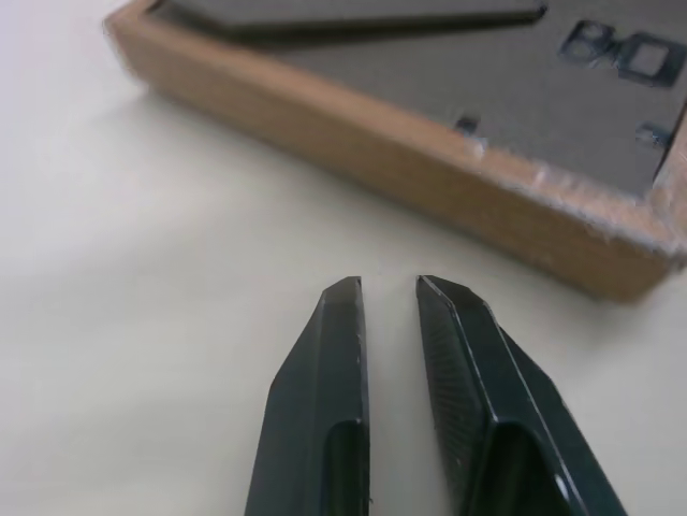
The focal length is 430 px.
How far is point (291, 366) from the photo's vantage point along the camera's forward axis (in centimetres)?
6.9

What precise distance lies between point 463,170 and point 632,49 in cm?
6.7

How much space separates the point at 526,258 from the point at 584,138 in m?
0.030

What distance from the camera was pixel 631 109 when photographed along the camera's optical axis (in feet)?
0.329

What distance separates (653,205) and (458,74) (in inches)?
2.18

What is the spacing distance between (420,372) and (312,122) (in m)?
0.066

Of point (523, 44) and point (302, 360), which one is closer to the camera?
point (302, 360)

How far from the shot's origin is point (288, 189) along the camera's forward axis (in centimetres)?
12.3

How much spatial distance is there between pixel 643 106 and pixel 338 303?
0.291 ft

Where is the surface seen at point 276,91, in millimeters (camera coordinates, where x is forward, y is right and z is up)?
(108, -17, 43)

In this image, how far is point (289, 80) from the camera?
108 millimetres

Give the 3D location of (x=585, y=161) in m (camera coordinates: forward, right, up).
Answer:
(0.092, 0.053, 0.021)

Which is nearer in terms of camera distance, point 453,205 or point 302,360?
point 302,360

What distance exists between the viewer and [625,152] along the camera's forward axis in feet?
0.304

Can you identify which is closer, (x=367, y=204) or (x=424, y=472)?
(x=424, y=472)

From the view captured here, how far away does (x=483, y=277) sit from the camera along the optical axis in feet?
0.343

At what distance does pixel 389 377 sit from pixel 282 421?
0.036 metres

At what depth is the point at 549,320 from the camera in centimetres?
10.0

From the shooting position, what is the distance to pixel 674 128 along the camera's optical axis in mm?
96

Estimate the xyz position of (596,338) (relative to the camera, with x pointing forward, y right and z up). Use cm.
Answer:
(9.8, 5.9, -1.8)

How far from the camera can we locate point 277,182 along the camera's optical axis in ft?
0.408
